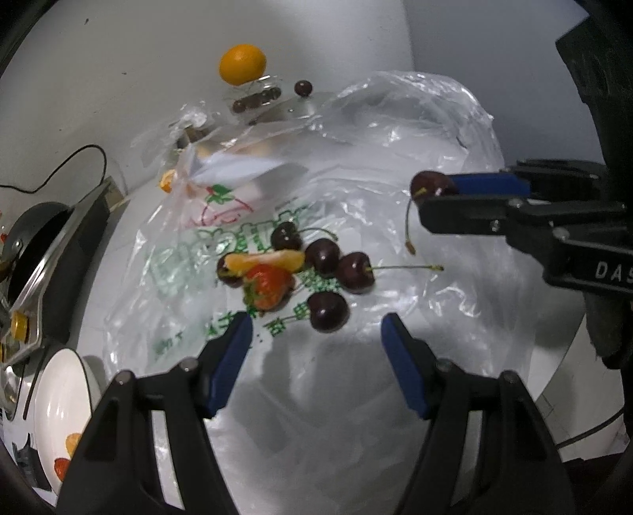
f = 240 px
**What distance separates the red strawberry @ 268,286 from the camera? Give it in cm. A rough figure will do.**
about 16 cm

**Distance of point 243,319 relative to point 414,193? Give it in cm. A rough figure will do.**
about 11 cm

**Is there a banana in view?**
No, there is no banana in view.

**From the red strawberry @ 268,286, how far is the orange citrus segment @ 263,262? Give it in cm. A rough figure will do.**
about 2 cm

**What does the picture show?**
Dark cherries, a strawberry and an orange segment lie on a clear plastic bag, while a black gripper at the right holds another cherry.

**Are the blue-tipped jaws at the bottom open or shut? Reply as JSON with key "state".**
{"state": "open"}

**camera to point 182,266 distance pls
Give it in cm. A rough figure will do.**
about 19 cm

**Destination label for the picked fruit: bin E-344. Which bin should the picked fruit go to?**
The picked fruit should go to bin E-344.

